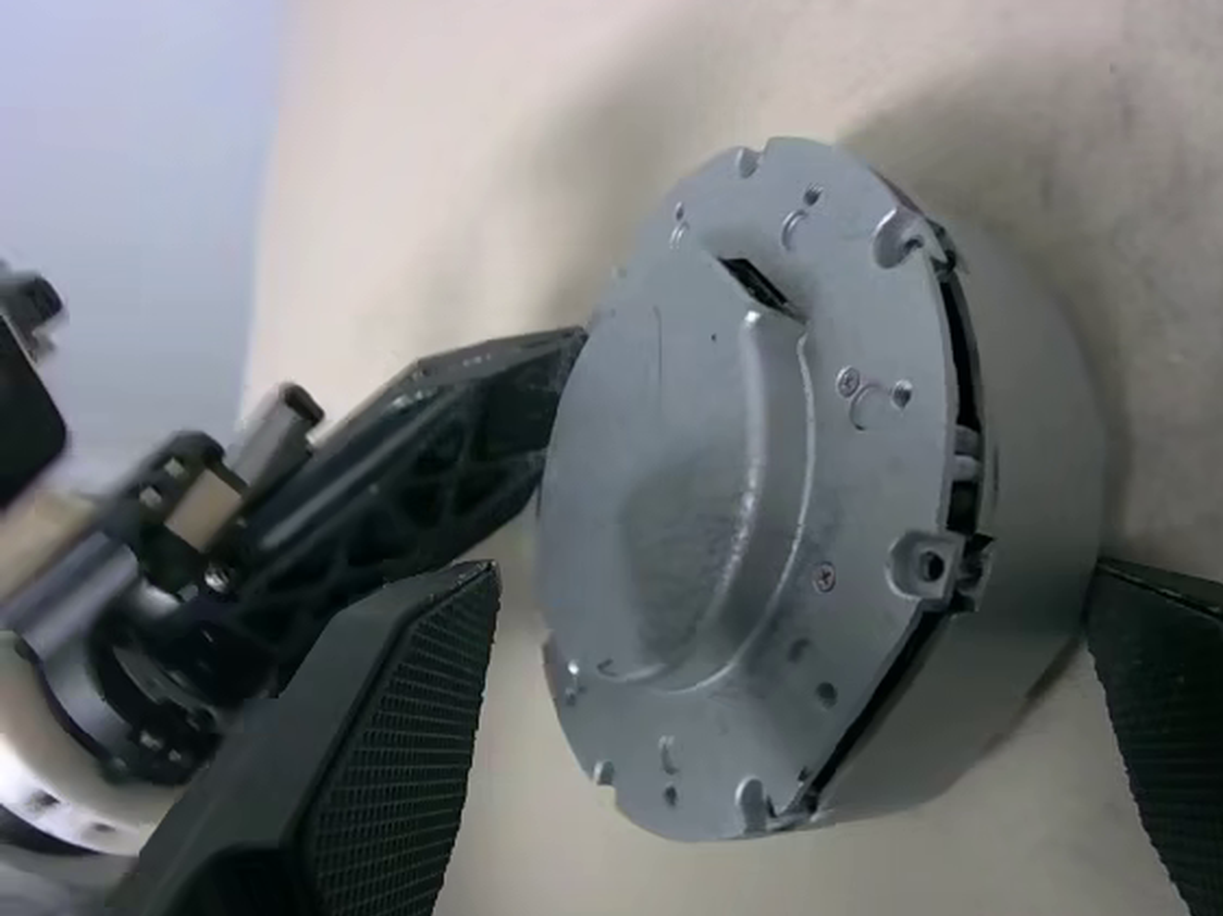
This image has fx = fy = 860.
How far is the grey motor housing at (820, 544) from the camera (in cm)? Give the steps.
True size ≈ 7.6 cm
Endpoints: (820, 144), (820, 821)
Size in the image = 821 - 144 = 677 px
Depth = focal length × true size / size in the image = 860 × 7.6 / 677 = 9.7 cm
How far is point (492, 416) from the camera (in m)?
0.142
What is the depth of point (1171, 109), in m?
0.099
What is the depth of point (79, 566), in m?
0.144
